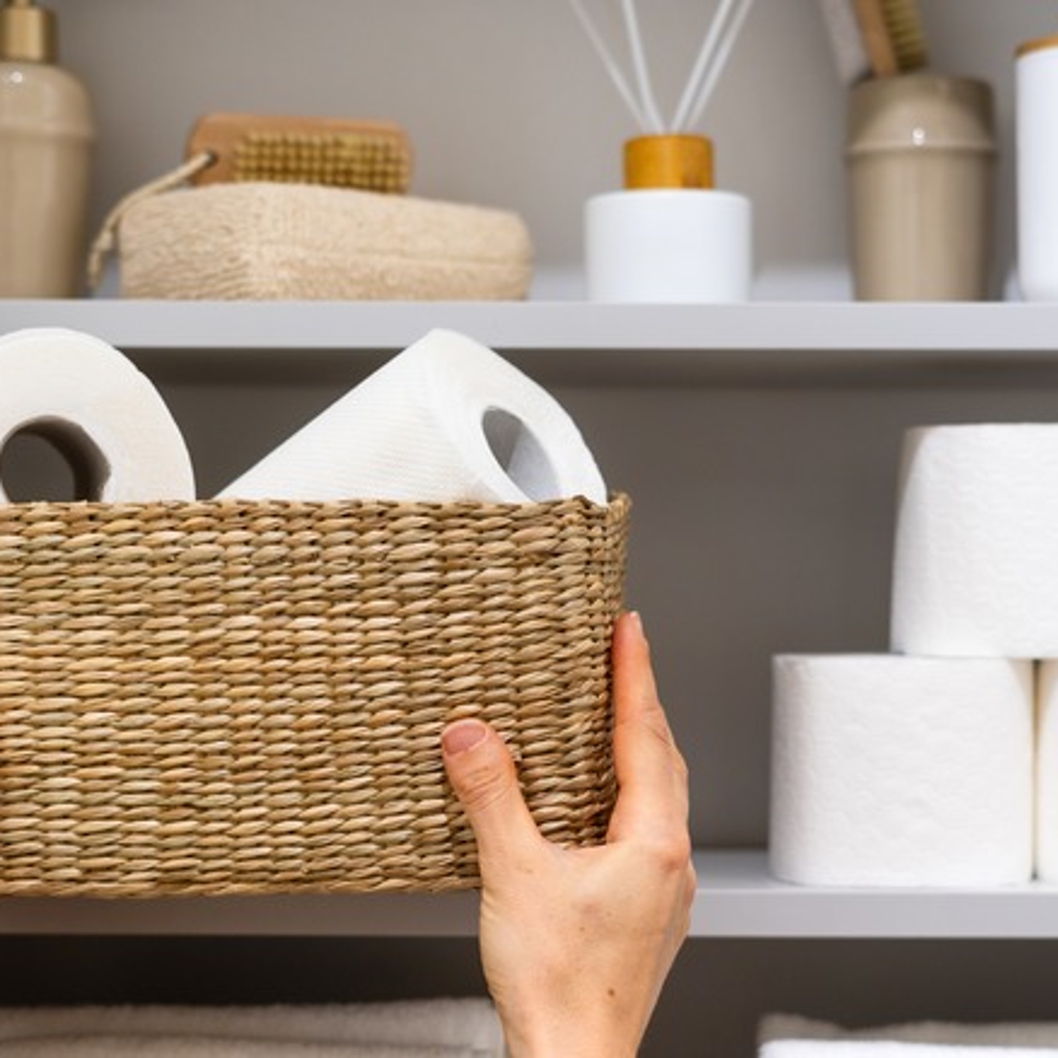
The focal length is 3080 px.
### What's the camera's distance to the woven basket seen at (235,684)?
approx. 109.6 cm

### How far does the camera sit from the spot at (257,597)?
approx. 109.3 cm

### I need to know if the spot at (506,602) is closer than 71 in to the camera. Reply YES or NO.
YES

